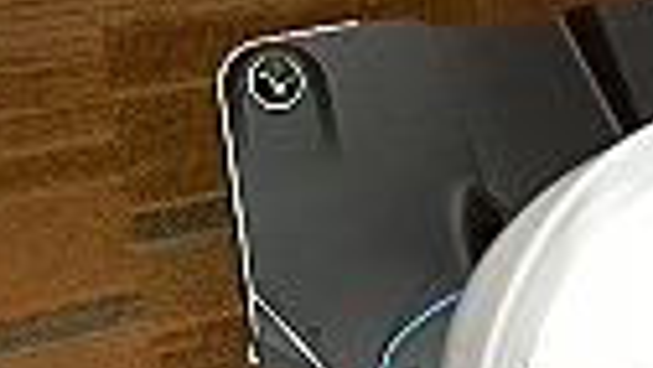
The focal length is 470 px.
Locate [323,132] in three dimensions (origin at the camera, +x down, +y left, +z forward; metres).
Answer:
(-0.050, 0.002, 0.452)

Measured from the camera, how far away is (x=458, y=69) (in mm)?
524

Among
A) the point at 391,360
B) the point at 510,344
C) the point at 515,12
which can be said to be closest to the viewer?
the point at 510,344

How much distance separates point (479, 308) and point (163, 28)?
716 millimetres

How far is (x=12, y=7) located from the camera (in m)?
0.724

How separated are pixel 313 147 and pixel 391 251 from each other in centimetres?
12.2

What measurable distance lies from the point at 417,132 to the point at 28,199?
547mm

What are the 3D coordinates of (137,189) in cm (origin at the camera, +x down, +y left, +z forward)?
(0.7, 26.5, 68.5)

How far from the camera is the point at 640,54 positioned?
0.492m

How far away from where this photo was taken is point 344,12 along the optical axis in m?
0.789

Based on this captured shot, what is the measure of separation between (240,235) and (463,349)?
324mm

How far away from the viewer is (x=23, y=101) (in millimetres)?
705

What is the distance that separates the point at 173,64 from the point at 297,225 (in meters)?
0.437

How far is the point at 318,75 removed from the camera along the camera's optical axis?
46.9 centimetres

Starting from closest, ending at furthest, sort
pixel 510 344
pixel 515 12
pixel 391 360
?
pixel 510 344 < pixel 391 360 < pixel 515 12

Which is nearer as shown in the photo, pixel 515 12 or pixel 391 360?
pixel 391 360

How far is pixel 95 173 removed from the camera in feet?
2.226

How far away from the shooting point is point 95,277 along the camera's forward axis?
660mm

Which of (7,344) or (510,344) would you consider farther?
(7,344)

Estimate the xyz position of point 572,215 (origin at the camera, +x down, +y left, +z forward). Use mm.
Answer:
(9, -68, 125)

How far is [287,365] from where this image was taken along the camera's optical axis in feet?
1.436

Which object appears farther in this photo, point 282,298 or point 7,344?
point 7,344

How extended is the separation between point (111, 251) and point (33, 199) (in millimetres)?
127
